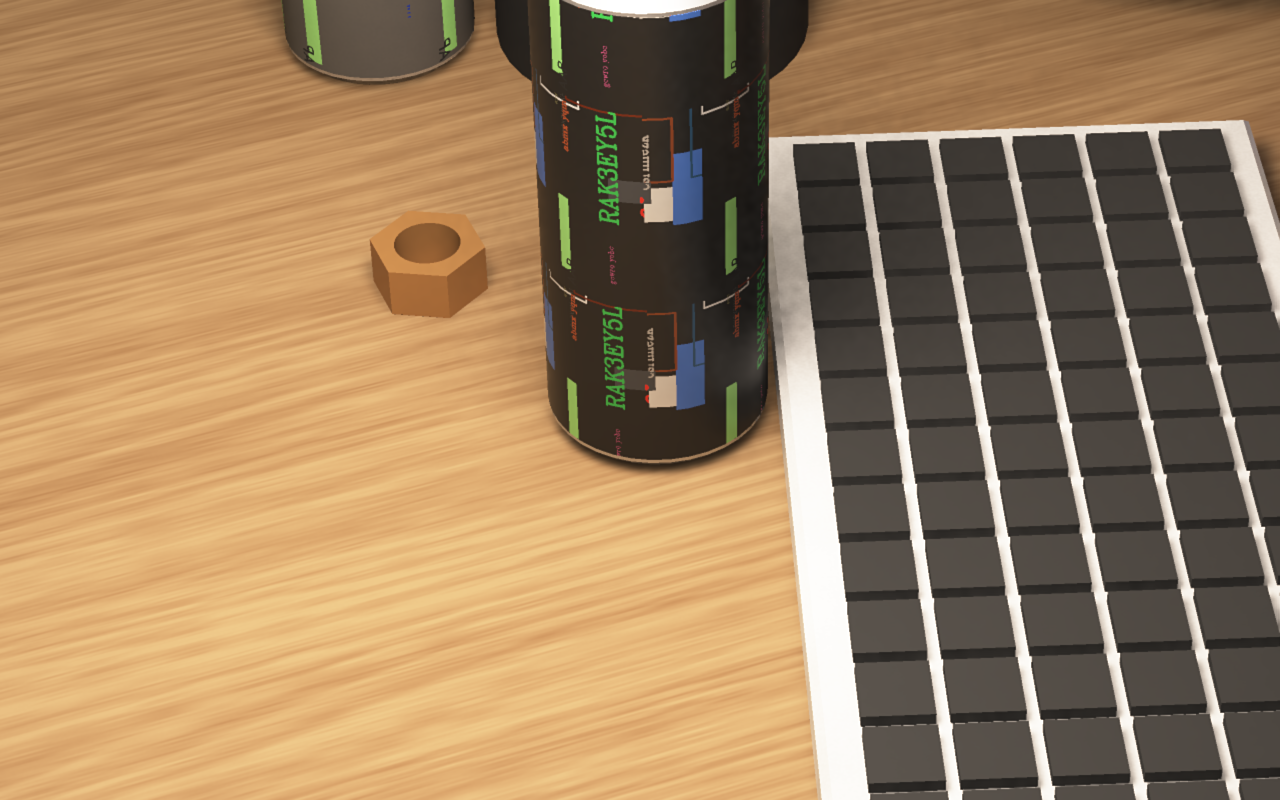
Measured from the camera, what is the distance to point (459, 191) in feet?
2.795

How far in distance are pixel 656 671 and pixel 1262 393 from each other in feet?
0.526

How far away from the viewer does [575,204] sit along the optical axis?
0.720 m

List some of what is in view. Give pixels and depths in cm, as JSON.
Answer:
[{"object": "nut", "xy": [429, 264], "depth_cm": 80.6}]

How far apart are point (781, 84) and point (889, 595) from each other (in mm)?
220

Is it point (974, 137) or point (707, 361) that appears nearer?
point (707, 361)

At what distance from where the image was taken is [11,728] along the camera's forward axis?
0.705 meters

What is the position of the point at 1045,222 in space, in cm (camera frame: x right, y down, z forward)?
(10.2, -4.5, 81.1)

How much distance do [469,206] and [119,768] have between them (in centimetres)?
21.1

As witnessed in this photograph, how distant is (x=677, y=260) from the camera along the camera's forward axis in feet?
2.372

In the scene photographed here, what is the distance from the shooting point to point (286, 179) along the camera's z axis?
2.814 feet

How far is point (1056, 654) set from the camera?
2.281ft

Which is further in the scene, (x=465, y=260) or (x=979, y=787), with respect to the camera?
(x=465, y=260)

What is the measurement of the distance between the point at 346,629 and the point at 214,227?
6.19 inches

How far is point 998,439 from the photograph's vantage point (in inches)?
29.34

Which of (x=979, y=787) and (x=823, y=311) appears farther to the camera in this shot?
(x=823, y=311)

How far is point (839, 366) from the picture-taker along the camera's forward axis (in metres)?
0.767

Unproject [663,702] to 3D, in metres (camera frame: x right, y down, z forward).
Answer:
(0.005, 0.066, 0.707)
